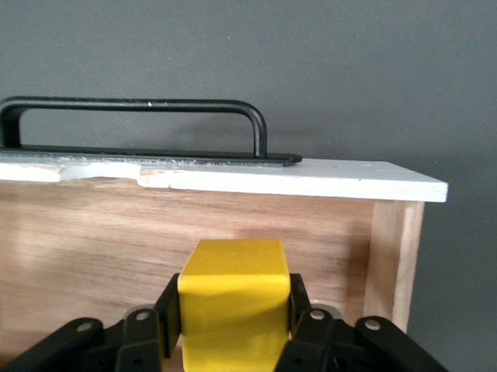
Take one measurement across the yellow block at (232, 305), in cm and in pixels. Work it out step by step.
Actual size ≈ 4.6 cm
Edge pixels: (179, 305), (288, 305)
Apparent size = 288 − 179 = 109 px
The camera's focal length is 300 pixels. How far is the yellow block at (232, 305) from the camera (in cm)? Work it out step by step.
Depth = focal length × actual size / apparent size = 300 × 4.6 / 109 = 12.7 cm
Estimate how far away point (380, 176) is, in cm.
14.7
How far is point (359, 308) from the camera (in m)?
0.223
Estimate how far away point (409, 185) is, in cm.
13.2
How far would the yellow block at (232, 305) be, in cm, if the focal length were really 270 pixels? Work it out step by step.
Depth = focal length × actual size / apparent size = 270 × 4.6 / 109 = 11.4 cm
